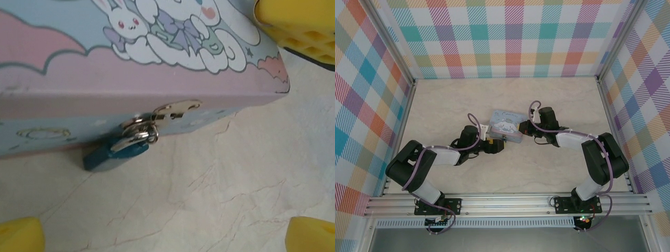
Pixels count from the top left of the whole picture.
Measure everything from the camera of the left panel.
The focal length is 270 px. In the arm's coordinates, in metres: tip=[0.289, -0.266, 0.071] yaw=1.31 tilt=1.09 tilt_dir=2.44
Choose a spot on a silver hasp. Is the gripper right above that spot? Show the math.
Silver hasp: pixel (177, 110)
Going straight down, the gripper lands at: (96, 242)
Offset right in the picture ~ 0.000 m
Offset up in the picture ~ 0.044 m
Picture right, in the arm's axes = (cos(yaw), sin(yaw)) = (cos(1.31), sin(1.31)) = (0.258, 0.966)
Picture up, in the arm's axes = (-sin(yaw), cos(yaw)) = (-0.966, 0.258)
Move = offset right * picture right + offset up * picture up = 0.000 * (0.258, 0.966) + 0.044 * (-0.966, 0.258) = (-0.043, 0.011) m
Goal = tip + move = (0.289, -0.266) + (-0.043, 0.011) = (0.246, -0.255) m
Length of the move = sqrt((-0.043)**2 + 0.011**2) = 0.044 m
Lined up (within 0.02 m)? 0.044 >= 0.02, so no
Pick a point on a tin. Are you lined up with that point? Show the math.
Tin: pixel (50, 67)
Going straight down, the gripper lands at: (96, 242)
Offset right in the picture ~ -0.052 m
Offset up in the picture ~ 0.029 m
Picture right, in the arm's axes = (cos(yaw), sin(yaw)) = (cos(1.31), sin(1.31)) = (0.258, 0.966)
Picture up, in the arm's axes = (-sin(yaw), cos(yaw)) = (-0.966, 0.258)
Move = offset right * picture right + offset up * picture up = -0.052 * (0.258, 0.966) + 0.029 * (-0.966, 0.258) = (-0.041, -0.043) m
Goal = tip + move = (0.289, -0.266) + (-0.041, -0.043) = (0.248, -0.309) m
Length of the move = sqrt((-0.041)**2 + (-0.043)**2) = 0.059 m
Lined up (within 0.02 m)? 0.059 >= 0.02, so no
